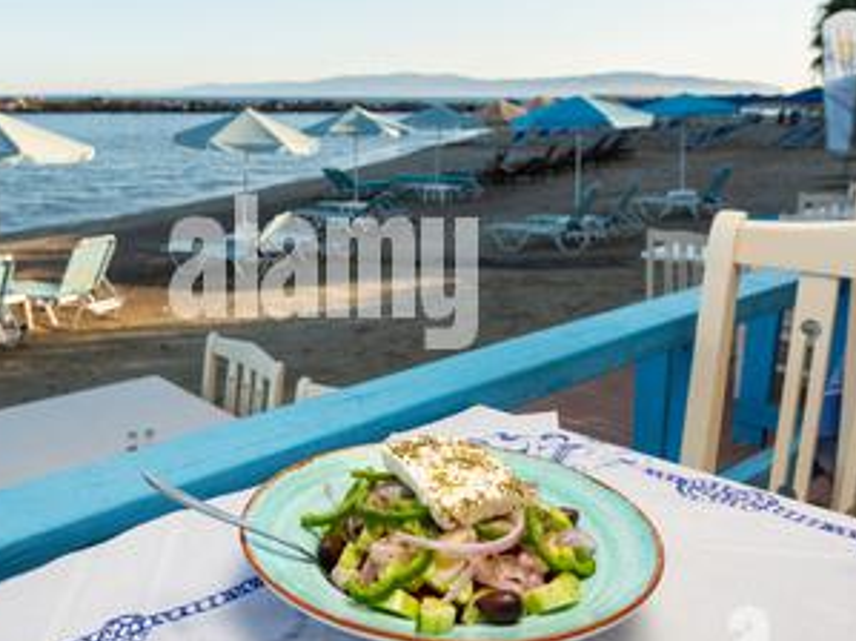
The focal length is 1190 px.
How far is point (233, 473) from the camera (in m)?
0.952
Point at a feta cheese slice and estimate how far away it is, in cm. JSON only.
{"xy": [456, 479], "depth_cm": 69.9}
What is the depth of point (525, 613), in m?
0.662
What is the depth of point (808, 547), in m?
0.807
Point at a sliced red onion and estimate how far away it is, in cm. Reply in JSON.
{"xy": [470, 545], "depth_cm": 67.2}
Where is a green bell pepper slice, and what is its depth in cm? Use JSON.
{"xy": [393, 579], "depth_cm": 66.5}
